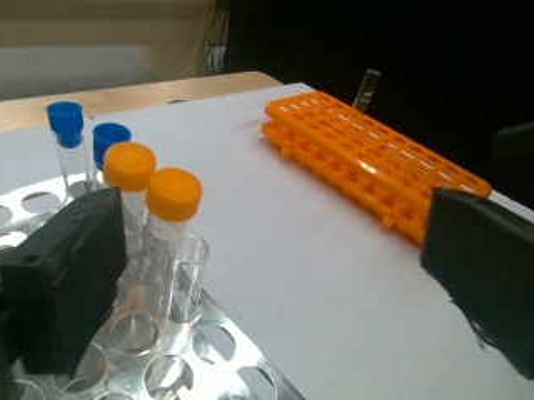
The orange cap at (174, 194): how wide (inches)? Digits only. 0.8
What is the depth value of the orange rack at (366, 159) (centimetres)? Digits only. 37.8
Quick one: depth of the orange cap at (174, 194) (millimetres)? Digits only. 135
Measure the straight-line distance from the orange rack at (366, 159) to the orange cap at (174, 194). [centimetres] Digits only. 29.4
